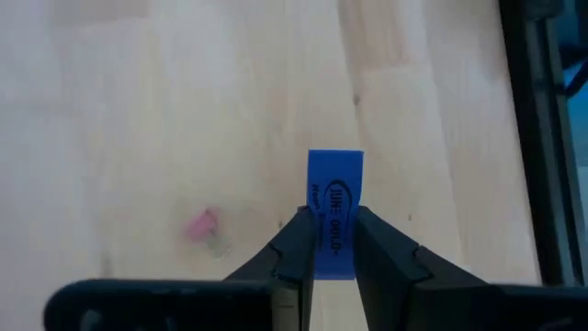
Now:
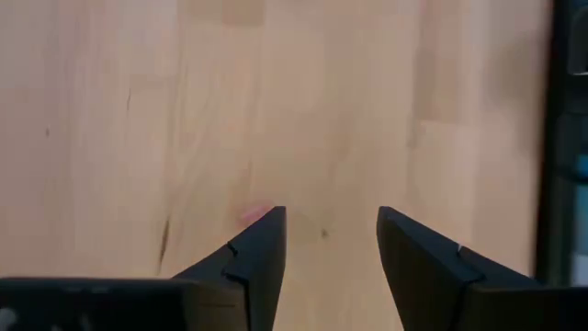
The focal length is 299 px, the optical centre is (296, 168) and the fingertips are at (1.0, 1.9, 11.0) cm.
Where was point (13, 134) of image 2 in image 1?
out of view
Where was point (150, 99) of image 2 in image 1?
[41, 122]
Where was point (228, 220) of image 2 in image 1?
[173, 235]
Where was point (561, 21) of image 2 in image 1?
out of view
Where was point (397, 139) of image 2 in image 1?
[339, 99]
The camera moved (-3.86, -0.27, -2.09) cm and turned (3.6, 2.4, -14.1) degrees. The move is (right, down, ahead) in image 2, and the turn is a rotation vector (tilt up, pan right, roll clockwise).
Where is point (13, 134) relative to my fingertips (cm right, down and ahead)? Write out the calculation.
Match in image 1: out of view, so can't triangulate
Depth by eye ≈ 14.9 cm
Right of the camera ≈ -14.3 cm
Down from the camera ≈ -1.7 cm
From the fingertips = (right, down, depth) − fingertips = (-14.3, -1.7, 14.9) − (1.0, 1.9, 11.0) = (-15.3, -3.6, 3.9) cm
Would the fingertips close on that exact spot? no
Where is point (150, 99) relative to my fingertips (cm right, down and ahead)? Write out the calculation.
Match in image 1: (41, 122)
Lens distortion: small
With the camera's turn undone = (41, 122) rotated by (-3.6, -2.4, 14.1) degrees = (40, 76)
Shift in x = 40 − 150 = -110 px
Pixels from centre = 40 − 296 = -256 px
Depth = (focal length × move right − pixels from centre × move ahead) / shift = (299 × (-3.86) − (-256) × (-2.09)) / (-110) = (-1154.14 − 535.04) / (-110) = -1689.18 / (-110) = 15.4 cm
Right of the camera = (x − centre x) × depth / focal length = (150 − 296) × 15.4 / 299 = -7.5 cm
Down from the camera = (y − centre y) × depth / focal length = (99 − 168) × 15.4 / 299 = -3.6 cm
From the fingertips = (right, down, depth) − fingertips = (-7.5, -3.6, 15.4) − (1.0, 1.9, 11.0) = (-8.5, -5.5, 4.4) cm
Would the fingertips close on that exact spot? no
